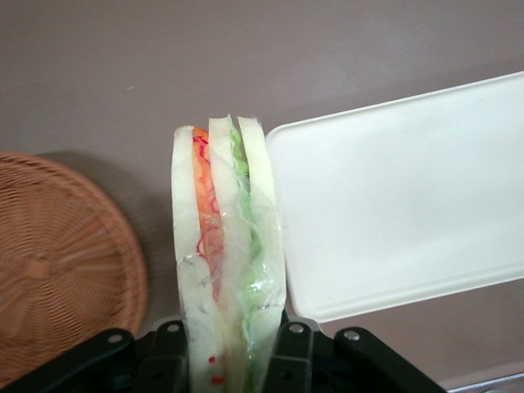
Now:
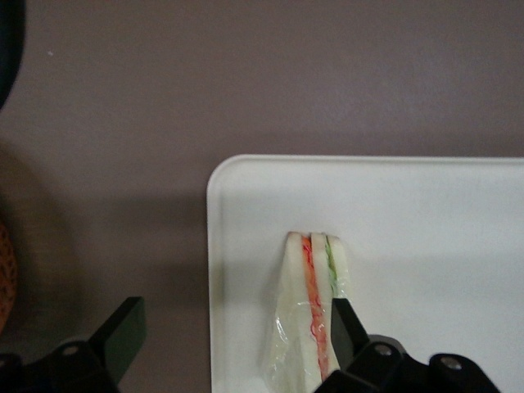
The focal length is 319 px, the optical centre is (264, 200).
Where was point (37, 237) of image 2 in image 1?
[144, 222]
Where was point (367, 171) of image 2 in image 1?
[364, 118]
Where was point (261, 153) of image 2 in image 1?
[291, 123]
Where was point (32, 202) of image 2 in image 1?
[136, 197]
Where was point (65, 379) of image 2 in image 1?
on the gripper
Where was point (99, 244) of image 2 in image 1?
hidden
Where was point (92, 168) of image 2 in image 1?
hidden
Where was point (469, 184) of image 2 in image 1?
[433, 111]
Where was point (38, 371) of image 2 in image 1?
on the gripper
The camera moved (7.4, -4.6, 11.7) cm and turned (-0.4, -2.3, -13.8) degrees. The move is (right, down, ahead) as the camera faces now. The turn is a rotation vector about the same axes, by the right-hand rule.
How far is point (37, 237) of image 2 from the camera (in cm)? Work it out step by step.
Same point in image 1: (144, 222)
Lens distortion: small
With the camera's turn undone = (144, 222) rotated by (0.4, 2.3, 13.8) degrees = (157, 192)
Parallax in x = 157 - 37 = 120 px
Pixels from centre = 157 - 264 = -107 px
Depth = (focal length · move right - pixels from centre · move ahead) / parallax = (319 · 7.4 - (-107) · 11.7) / 120 = (2360.6 - (-1251.9)) / 120 = 3612.5 / 120 = 30.1 cm
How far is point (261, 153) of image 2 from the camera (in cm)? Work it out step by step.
Same point in image 1: (291, 123)
Lens distortion: small
With the camera's turn undone = (291, 123) rotated by (0.4, 2.3, 13.8) degrees = (322, 131)
Parallax in x = 322 - 261 = 61 px
Pixels from centre = 322 - 264 = 58 px
Depth = (focal length · move right - pixels from centre · move ahead) / parallax = (319 · 7.4 - 58 · 11.7) / 61 = (2360.6 - 678.6) / 61 = 1682 / 61 = 27.6 cm
